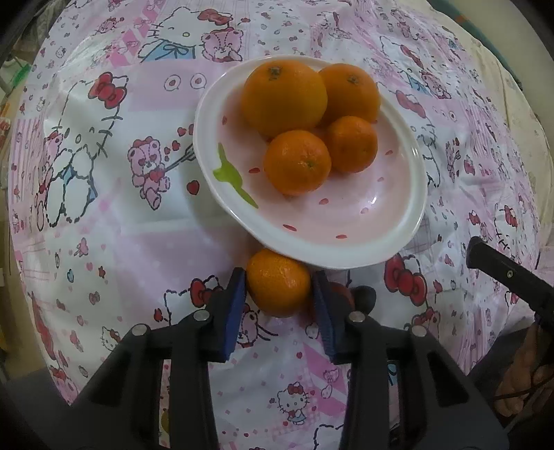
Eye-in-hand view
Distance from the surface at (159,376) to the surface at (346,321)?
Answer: Approximately 7.7 centimetres
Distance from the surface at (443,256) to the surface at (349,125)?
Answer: Approximately 15.7 centimetres
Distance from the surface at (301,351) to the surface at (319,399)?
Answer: Approximately 4.7 centimetres
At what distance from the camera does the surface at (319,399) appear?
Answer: Approximately 11.9 centimetres
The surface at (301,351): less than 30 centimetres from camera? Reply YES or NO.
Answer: YES
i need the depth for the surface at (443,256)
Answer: Approximately 16.6 centimetres
